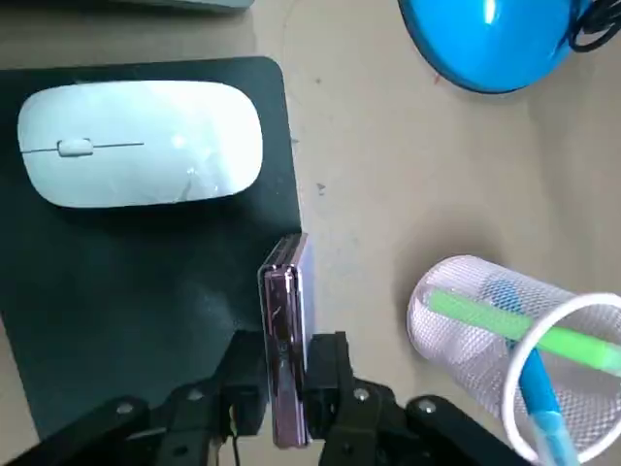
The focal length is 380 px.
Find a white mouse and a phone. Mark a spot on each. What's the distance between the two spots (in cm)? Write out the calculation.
White mouse: pixel (140, 144), depth ≈ 17.4 cm
Phone: pixel (283, 340), depth ≈ 12.4 cm
Offset across the image ≈ 10.5 cm
Depth offset = 17.4 − 12.4 = 5.0 cm
Distance = √(offset across the image² + depth offset²) = √(10.5² + 5.0²) = 11.6 cm
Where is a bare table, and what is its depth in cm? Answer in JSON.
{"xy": [368, 194], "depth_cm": 23.6}
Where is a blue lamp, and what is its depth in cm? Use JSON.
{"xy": [506, 38], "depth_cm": 23.0}
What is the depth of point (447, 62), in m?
0.225
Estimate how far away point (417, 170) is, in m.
0.242
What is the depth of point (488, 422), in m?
0.296
